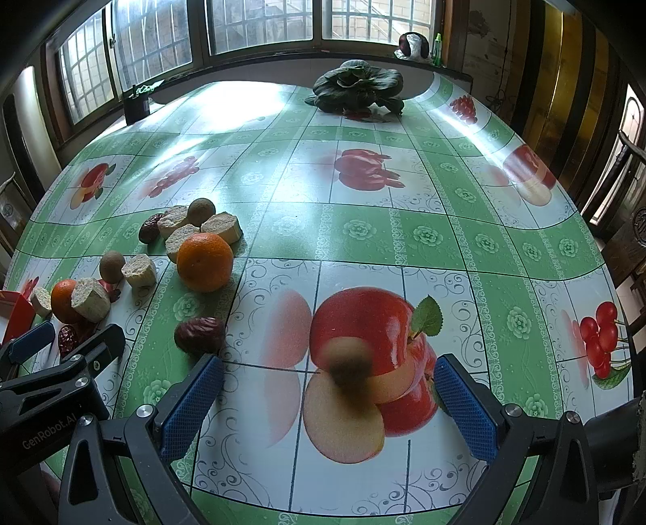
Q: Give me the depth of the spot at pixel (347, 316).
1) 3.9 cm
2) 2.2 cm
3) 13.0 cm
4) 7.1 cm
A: 3)
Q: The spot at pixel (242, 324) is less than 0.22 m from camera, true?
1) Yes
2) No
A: 1)
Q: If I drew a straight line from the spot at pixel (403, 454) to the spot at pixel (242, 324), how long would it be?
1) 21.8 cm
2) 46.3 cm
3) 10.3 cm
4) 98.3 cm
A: 3)
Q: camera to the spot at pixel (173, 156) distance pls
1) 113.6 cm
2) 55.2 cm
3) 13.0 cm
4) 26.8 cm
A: 4)
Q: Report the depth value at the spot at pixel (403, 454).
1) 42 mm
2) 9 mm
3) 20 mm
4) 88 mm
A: 4)
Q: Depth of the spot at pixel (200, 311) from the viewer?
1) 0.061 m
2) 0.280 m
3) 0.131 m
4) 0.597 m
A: 3)
